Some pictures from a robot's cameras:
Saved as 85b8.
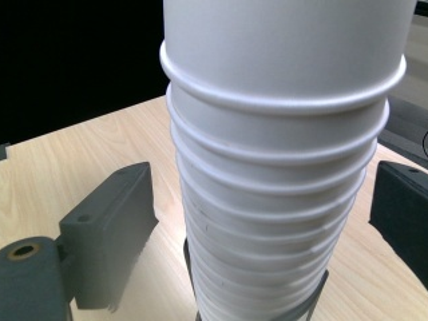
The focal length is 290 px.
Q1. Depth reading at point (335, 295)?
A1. The estimated depth of point (335, 295) from the camera is 29.2 cm.

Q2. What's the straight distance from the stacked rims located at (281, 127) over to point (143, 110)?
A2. Measured point to point, the stacked rims located at (281, 127) and point (143, 110) are 54.4 cm apart.

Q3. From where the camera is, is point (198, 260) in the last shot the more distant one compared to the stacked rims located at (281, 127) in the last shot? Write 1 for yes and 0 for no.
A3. 1

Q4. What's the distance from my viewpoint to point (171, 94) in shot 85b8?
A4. The picture puts point (171, 94) in shot 85b8 at a depth of 9.7 cm.

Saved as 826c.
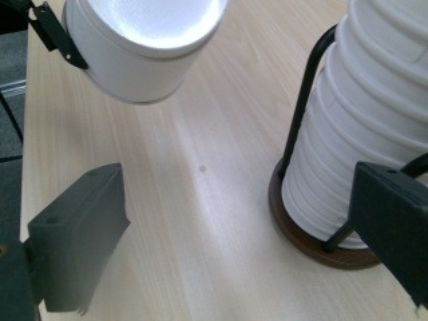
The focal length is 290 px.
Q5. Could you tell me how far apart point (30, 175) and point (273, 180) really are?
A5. As the crow flies, point (30, 175) to point (273, 180) is 20.8 cm.

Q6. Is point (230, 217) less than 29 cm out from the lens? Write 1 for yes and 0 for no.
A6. 1

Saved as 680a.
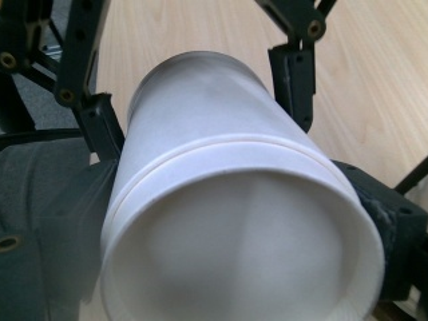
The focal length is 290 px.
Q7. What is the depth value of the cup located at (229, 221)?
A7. The camera's distance to the cup located at (229, 221) comes out to 6.8 cm.

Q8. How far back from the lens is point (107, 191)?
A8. Point (107, 191) has a depth from the camera of 7.8 cm.

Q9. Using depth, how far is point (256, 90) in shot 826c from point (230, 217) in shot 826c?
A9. The direct distance between point (256, 90) in shot 826c and point (230, 217) in shot 826c works out to 14.9 cm.

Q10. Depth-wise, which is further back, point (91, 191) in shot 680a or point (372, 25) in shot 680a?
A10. Comparing point (372, 25) in shot 680a and point (91, 191) in shot 680a, the more distant object is point (372, 25) in shot 680a.

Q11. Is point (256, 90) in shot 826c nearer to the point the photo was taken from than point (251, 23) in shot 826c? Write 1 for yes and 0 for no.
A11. 1

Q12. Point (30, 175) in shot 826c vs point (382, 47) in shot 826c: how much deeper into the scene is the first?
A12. The camera's distance to point (30, 175) in shot 826c is greater than its distance to point (382, 47) in shot 826c by 14.4 cm.

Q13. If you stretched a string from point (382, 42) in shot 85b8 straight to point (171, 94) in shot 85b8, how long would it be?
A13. The distance from point (382, 42) in shot 85b8 to point (171, 94) in shot 85b8 is 6.4 cm.

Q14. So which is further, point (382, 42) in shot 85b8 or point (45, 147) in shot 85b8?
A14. Measured from the camera, the farther of point (382, 42) in shot 85b8 and point (45, 147) in shot 85b8 is point (45, 147) in shot 85b8.

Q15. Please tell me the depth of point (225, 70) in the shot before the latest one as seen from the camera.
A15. Point (225, 70) in the shot before the latest one lies at roughly 33.2 cm from the camera.

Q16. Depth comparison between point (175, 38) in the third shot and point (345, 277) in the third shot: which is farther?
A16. Looking at point (175, 38) in the third shot and point (345, 277) in the third shot, the one further back is point (175, 38) in the third shot.

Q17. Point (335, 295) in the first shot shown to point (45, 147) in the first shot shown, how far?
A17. The segment joining point (335, 295) in the first shot shown and point (45, 147) in the first shot shown has a length of 49.9 cm.

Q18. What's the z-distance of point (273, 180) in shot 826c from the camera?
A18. Along the camera's viewing axis, point (273, 180) in shot 826c is 23.6 cm out.

